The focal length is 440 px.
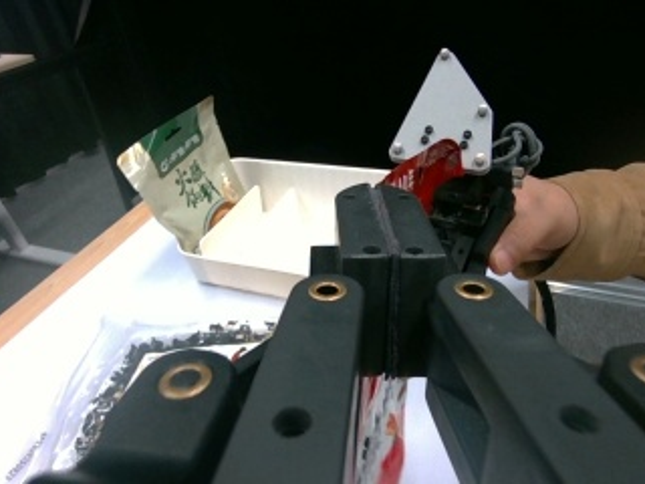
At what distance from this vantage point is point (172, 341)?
1.385 feet

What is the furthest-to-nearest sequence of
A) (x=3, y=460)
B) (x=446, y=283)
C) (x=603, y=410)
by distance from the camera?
(x=3, y=460), (x=446, y=283), (x=603, y=410)

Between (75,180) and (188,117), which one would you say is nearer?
(188,117)

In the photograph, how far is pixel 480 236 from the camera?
0.829 ft

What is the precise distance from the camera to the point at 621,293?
4.188 feet

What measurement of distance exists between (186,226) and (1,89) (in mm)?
1022

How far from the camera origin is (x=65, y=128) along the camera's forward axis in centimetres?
243.1

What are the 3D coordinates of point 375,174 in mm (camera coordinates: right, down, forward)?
(60, -75, 485)

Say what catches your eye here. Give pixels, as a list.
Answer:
- red packet [381,424]

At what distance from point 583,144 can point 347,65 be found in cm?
60.9

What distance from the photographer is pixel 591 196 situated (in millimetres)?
302

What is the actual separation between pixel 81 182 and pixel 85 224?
473mm

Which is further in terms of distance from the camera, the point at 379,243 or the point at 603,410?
the point at 379,243

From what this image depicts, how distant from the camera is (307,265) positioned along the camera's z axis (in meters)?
0.512

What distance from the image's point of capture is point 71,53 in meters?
1.303

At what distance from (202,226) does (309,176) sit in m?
0.134

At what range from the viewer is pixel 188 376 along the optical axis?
0.062 meters

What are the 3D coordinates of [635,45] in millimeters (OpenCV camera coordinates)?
(636, -399, 848)
